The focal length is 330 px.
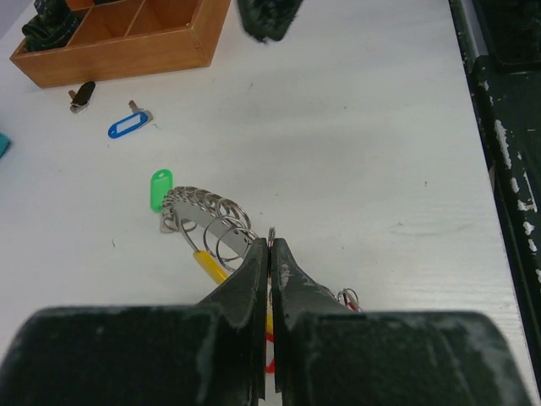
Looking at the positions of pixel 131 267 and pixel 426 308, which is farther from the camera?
pixel 131 267

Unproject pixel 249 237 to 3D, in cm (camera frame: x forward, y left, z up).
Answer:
(16.1, 1.3, -1.7)

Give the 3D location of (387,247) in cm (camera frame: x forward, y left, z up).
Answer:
(23.3, -7.9, -3.2)

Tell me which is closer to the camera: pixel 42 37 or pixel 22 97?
pixel 42 37

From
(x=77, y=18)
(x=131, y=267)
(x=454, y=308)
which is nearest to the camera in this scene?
(x=454, y=308)

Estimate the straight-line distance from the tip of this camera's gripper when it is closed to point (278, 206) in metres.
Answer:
0.122

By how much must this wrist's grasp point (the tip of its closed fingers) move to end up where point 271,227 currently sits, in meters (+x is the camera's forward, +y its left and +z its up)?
(0.110, 0.001, -0.001)

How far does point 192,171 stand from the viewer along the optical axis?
312mm

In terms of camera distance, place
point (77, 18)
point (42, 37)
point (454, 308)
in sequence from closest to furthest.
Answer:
1. point (454, 308)
2. point (42, 37)
3. point (77, 18)

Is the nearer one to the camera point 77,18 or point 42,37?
point 42,37

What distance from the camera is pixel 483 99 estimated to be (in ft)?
0.908

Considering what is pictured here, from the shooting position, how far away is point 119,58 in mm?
391

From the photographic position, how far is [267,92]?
0.343 m

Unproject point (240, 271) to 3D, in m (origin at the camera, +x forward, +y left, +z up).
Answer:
(0.104, 0.011, -0.022)

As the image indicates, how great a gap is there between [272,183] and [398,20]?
0.769ft

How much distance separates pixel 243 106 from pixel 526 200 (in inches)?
10.05

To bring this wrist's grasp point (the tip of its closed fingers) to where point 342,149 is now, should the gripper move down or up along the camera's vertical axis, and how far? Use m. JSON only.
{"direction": "up", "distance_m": 0.065}

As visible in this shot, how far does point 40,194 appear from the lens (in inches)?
13.65

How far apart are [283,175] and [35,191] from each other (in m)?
0.272

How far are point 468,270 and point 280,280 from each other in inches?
6.81

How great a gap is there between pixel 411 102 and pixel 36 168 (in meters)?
0.402

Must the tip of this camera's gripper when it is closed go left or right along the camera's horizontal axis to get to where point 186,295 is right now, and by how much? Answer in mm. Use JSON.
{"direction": "left", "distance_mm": 65}

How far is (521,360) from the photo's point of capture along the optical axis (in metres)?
0.183

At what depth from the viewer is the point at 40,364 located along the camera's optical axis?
31 mm

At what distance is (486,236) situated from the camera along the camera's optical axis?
0.221m

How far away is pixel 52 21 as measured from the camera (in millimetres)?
399

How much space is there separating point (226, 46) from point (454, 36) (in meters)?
0.252
